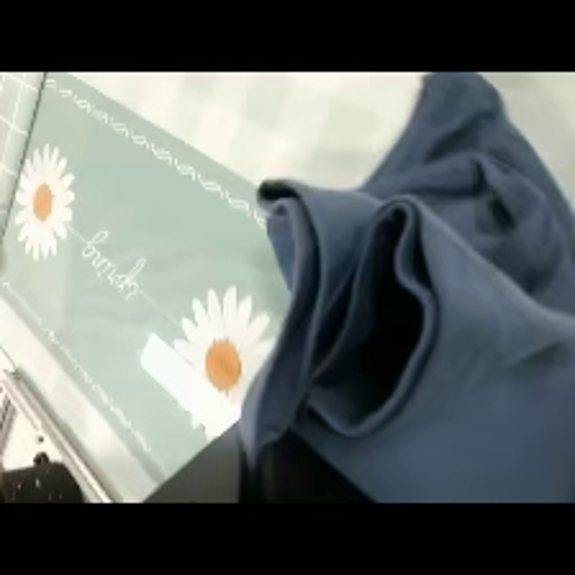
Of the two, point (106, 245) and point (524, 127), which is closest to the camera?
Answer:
point (524, 127)
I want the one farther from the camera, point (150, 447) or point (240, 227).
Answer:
point (150, 447)
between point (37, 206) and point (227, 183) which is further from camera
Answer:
point (37, 206)
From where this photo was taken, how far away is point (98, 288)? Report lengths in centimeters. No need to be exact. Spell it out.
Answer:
fifty-nine centimetres
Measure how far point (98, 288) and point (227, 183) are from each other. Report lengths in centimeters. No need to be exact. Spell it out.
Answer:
twenty centimetres
